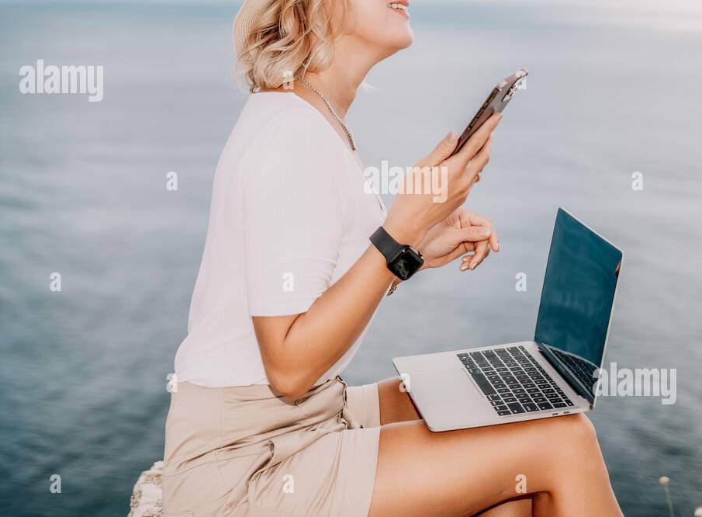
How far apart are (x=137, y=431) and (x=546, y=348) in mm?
5268

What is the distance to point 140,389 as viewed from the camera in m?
6.88

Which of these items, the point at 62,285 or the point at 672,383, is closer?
the point at 672,383

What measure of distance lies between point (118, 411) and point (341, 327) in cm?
583

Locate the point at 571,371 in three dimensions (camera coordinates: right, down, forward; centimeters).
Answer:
(44, 22, 156)

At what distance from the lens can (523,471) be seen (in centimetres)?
132

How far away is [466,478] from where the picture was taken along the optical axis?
50.9 inches

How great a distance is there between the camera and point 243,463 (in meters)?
1.32

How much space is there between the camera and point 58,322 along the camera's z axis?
7722mm

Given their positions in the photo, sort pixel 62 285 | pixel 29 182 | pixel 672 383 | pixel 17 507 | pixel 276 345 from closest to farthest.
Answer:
1. pixel 276 345
2. pixel 17 507
3. pixel 672 383
4. pixel 62 285
5. pixel 29 182

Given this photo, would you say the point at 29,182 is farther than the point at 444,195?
Yes

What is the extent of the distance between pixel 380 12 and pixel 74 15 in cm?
3802

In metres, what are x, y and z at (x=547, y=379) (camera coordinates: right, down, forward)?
(0.39, 0.24, 1.58)

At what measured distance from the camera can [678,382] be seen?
706 cm

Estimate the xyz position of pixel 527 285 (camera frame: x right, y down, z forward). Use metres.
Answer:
(1.91, 0.29, 8.49)

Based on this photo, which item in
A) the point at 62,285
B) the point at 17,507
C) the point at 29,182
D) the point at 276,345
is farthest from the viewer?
the point at 29,182

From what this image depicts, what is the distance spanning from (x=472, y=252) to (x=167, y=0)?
5425 centimetres

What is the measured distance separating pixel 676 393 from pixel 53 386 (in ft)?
17.4

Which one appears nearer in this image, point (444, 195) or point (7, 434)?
point (444, 195)

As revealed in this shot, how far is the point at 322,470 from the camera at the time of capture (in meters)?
1.30

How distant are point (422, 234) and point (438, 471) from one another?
1.26 feet

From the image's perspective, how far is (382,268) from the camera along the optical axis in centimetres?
123

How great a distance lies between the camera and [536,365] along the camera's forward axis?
168 cm
